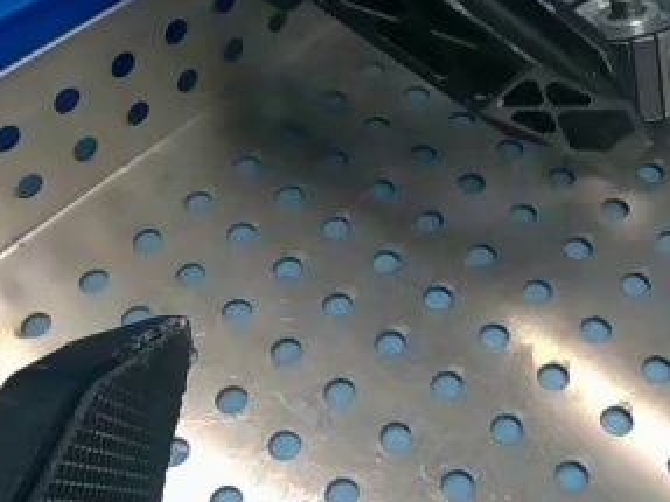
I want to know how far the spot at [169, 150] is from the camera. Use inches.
9.5
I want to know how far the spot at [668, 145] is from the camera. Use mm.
239
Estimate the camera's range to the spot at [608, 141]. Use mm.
215
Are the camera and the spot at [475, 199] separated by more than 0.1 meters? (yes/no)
Yes
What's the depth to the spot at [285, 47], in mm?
259
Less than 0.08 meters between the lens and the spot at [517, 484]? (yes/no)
No
